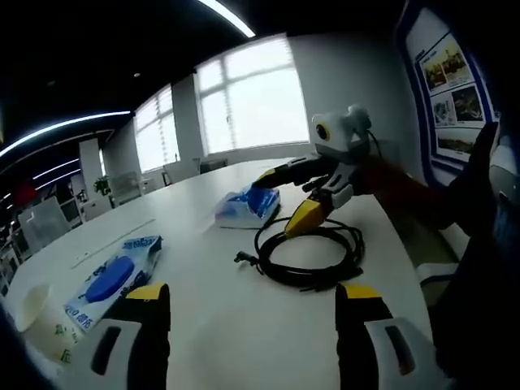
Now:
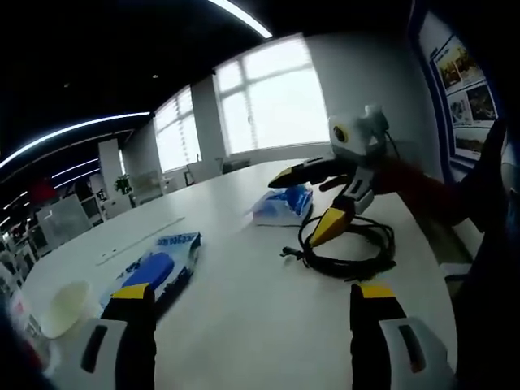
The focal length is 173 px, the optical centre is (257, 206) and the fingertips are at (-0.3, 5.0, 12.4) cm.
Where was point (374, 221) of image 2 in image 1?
[342, 223]
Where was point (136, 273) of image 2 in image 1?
[101, 276]
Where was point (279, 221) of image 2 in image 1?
[240, 223]
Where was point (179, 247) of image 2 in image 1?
[141, 250]
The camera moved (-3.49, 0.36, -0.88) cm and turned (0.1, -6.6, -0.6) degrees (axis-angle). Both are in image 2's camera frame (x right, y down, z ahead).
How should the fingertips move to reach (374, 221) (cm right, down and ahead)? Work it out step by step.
Match in image 1: (342, 223)
Lens distortion: too large to triangulate
Depth ≈ 24.4 cm
Right of the camera ≈ 19.8 cm
Down from the camera ≈ 2.5 cm
From the fingertips = (right, down, depth) - fingertips = (19.8, 2.5, 24.4) - (-0.3, 5.0, 12.4) = (20.1, -2.5, 12.0) cm
Between the fingers? no
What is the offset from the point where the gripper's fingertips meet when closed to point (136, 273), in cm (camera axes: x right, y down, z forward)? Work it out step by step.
Match in image 1: (101, 276)
Lens distortion: too large to triangulate
Depth ≈ 19.7 cm
Right of the camera ≈ -18.1 cm
Down from the camera ≈ 10.0 cm
From the fingertips = (right, down, depth) - fingertips = (-18.1, 10.0, 19.7) - (-0.3, 5.0, 12.4) = (-17.8, 5.0, 7.3) cm
Between the fingers? no
